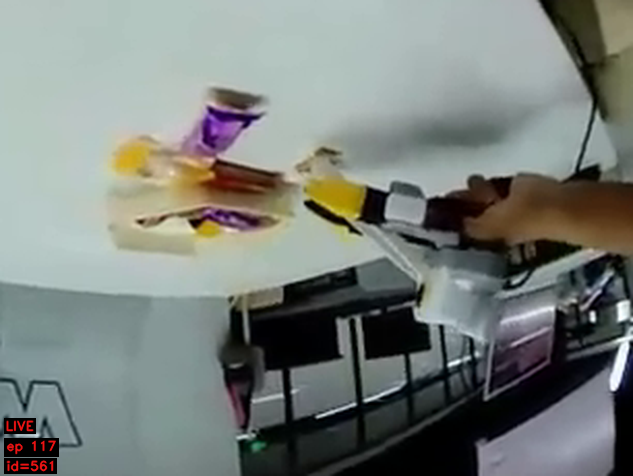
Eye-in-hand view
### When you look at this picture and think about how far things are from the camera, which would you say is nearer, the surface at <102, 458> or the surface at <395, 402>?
surface at <102, 458>

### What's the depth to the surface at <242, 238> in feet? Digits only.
1.9

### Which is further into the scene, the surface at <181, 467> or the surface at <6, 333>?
surface at <181, 467>

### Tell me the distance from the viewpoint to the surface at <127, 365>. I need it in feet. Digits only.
8.2

